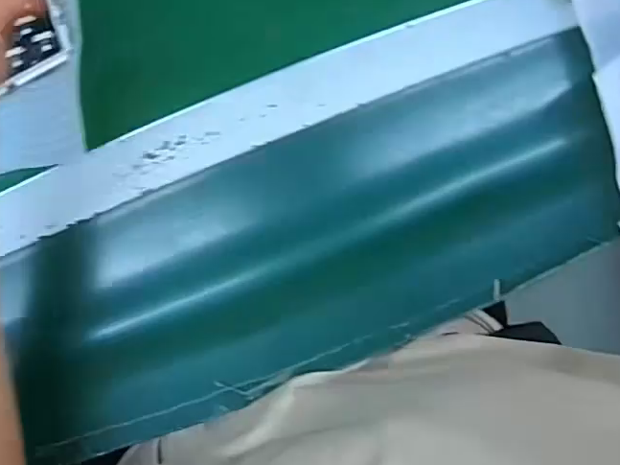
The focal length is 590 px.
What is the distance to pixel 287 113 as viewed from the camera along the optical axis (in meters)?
0.368

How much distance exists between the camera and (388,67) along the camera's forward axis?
0.370 m

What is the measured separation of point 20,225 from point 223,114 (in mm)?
153

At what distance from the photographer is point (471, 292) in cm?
37.1

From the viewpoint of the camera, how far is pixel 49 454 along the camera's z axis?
347mm

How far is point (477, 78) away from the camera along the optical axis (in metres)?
0.402

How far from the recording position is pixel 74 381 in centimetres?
36.6

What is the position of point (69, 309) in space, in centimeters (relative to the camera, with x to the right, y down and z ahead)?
(-16.2, 5.3, 37.4)

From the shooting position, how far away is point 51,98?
35.4 centimetres

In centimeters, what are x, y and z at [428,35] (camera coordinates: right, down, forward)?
(8.1, -13.0, 37.1)

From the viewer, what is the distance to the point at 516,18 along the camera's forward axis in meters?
0.371

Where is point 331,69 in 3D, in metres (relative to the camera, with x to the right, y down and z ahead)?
(0.015, -0.105, 0.372)

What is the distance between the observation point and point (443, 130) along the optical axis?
15.62 inches
